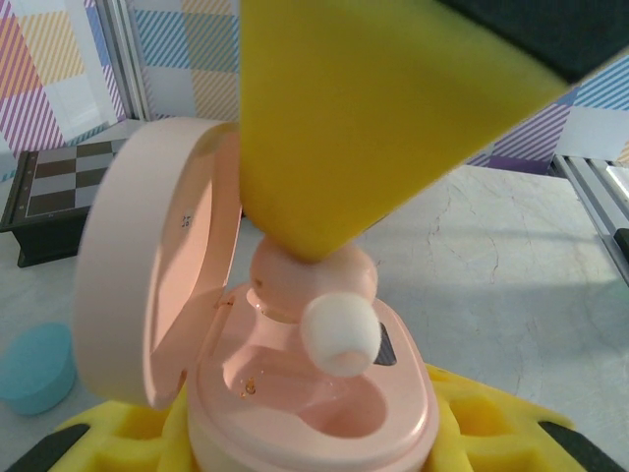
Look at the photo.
Question: the camera and the pink charging case @ [324, 413] less than 30 millimetres apart?
Answer: No

Question: How far are the pink charging case @ [324, 413] and the pink earbud @ [309, 284] from each other?
Answer: Roughly 22 millimetres

Question: Which object lies further away from the lens, the point at [599, 160] or the point at [162, 163]?
Answer: The point at [599, 160]

Question: What's the range from the camera to the pink earbud @ [309, 284]?
Answer: Roughly 55 millimetres

